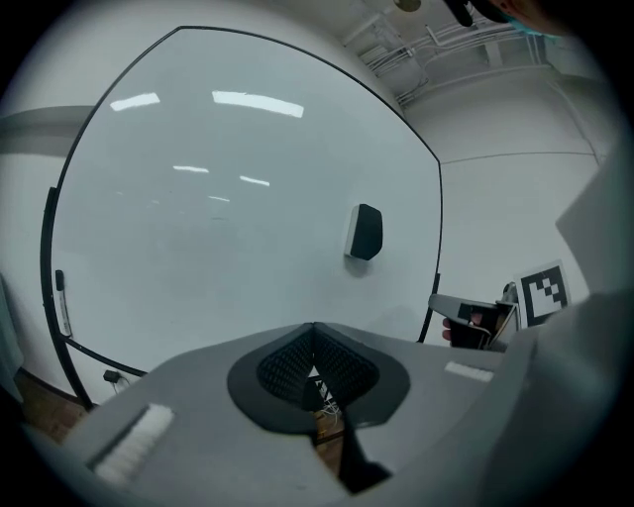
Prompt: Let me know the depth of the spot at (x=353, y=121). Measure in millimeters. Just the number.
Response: 310

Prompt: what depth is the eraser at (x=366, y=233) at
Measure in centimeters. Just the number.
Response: 30.3

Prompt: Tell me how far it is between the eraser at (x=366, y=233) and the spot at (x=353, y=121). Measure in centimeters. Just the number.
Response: 30.2

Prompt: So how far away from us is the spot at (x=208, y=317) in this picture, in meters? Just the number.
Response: 0.200

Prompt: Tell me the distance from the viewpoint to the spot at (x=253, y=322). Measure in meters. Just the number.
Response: 0.233

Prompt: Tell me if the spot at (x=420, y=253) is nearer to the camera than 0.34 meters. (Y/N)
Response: N

